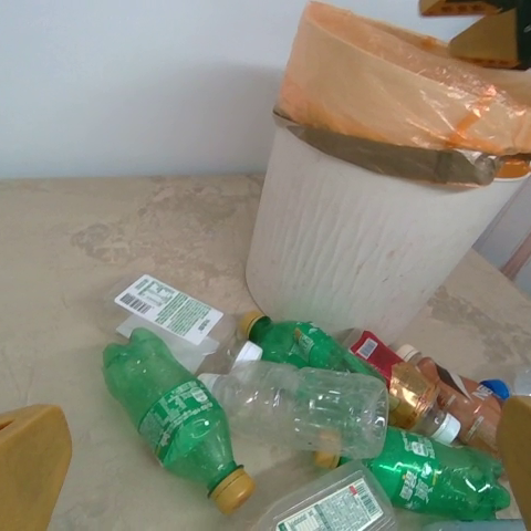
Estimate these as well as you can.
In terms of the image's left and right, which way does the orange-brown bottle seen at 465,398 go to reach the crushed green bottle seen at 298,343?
Left
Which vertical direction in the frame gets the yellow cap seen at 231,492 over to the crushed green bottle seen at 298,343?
Up
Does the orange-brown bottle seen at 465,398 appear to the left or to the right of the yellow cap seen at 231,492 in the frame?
Right
